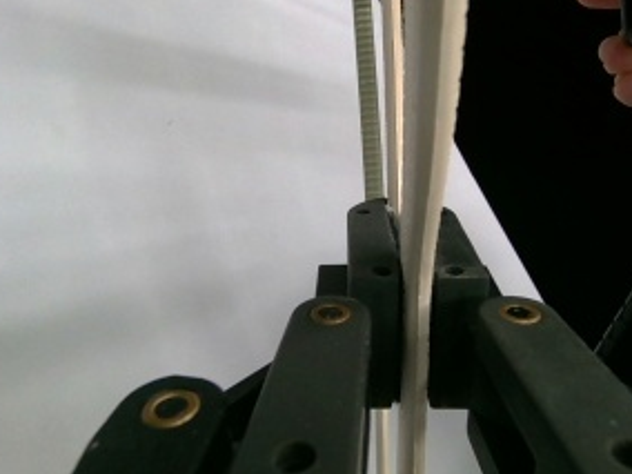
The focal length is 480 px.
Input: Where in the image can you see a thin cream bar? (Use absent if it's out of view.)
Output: 419,310
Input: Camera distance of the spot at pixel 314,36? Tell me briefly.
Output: Approximately 0.354 m.
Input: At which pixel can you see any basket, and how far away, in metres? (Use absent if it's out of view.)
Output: absent
